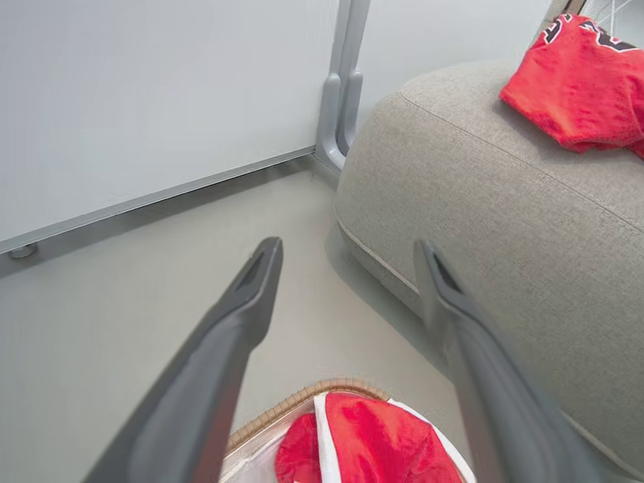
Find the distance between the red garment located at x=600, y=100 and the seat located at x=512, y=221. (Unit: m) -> About 0.13 meters, straight-line.
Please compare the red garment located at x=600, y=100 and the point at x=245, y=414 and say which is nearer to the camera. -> The red garment located at x=600, y=100 sits closer.
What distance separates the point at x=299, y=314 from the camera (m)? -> 0.52 meters or so.
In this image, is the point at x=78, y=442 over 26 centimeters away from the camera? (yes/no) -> yes
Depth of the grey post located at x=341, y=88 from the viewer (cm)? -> It's roughly 67 centimeters from the lens.
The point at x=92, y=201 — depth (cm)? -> Maybe 49 centimeters.
